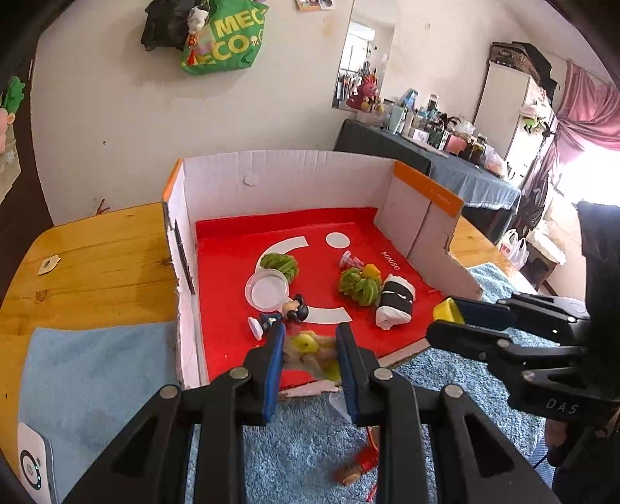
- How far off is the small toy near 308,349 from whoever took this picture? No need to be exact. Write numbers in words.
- one hundred seven millimetres
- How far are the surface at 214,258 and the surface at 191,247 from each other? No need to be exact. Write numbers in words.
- thirty-two millimetres
